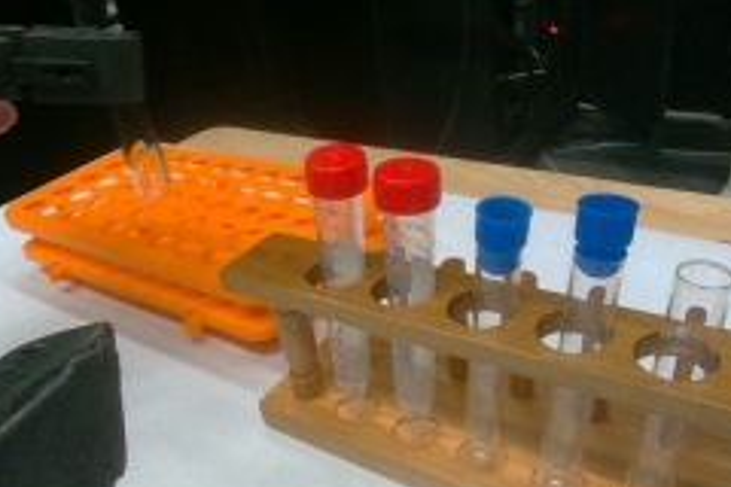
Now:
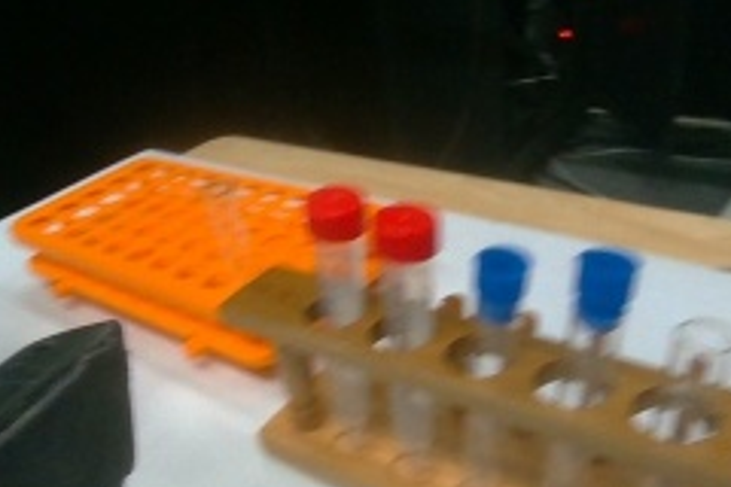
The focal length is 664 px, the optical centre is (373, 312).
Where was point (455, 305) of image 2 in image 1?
[455, 265]
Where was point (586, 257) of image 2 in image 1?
[583, 202]
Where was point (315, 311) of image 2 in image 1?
[316, 274]
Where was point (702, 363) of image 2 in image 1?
[701, 310]
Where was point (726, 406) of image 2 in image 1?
[728, 346]
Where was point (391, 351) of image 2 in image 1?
[393, 308]
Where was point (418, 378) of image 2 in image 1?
[421, 331]
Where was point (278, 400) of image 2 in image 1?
[279, 372]
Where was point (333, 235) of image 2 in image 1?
[332, 194]
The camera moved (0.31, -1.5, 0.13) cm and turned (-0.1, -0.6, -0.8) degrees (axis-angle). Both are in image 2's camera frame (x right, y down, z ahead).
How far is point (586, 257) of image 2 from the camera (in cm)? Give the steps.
In image 1: (583, 202)
Lens distortion: small
Corrected for the turn = (583, 202) rotated by (0.1, 0.6, 0.8) degrees = (592, 203)
Disparity in y = 203 - 257 = -54 px
Pixels from centre = 203 - 312 = -109 px
Depth = (focal length × move down - pixels from centre × move ahead) / disparity = (664 × (-1.5) - (-109) × 0.13) / (-54) = (-996 - (-14.17)) / (-54) = -981.83 / (-54) = 18.2 cm
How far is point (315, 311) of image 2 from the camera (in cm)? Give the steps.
In image 1: (316, 274)
Lens distortion: small
Corrected for the turn = (316, 274) rotated by (0.1, 0.6, 0.8) degrees = (324, 272)
Disparity in y = 272 - 311 = -39 px
Pixels from centre = 272 - 312 = -40 px
Depth = (focal length × move down - pixels from centre × move ahead) / disparity = (664 × (-1.5) - (-40) × 0.13) / (-39) = (-996 - (-5.2)) / (-39) = -990.8 / (-39) = 25.4 cm
